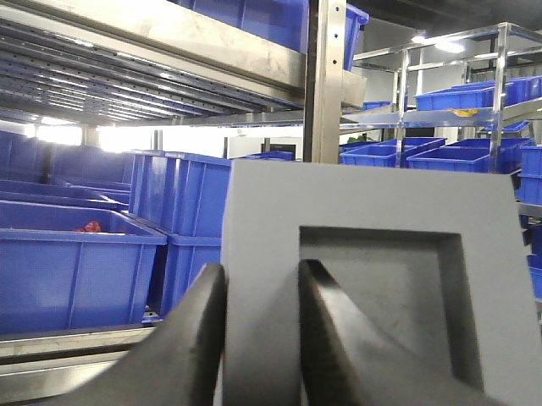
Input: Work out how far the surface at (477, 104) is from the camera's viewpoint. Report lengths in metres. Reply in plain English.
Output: Its depth is about 2.47 metres.
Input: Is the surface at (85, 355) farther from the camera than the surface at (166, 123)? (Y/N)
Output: N
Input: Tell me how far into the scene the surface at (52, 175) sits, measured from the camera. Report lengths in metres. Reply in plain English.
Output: Maybe 1.60 metres.
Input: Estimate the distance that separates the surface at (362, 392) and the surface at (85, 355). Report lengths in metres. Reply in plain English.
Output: I'd say 0.70 metres.
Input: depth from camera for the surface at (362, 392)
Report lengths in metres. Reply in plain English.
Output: About 0.06 metres from the camera.
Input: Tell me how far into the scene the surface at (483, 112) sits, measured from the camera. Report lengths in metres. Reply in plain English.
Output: About 2.44 metres from the camera.
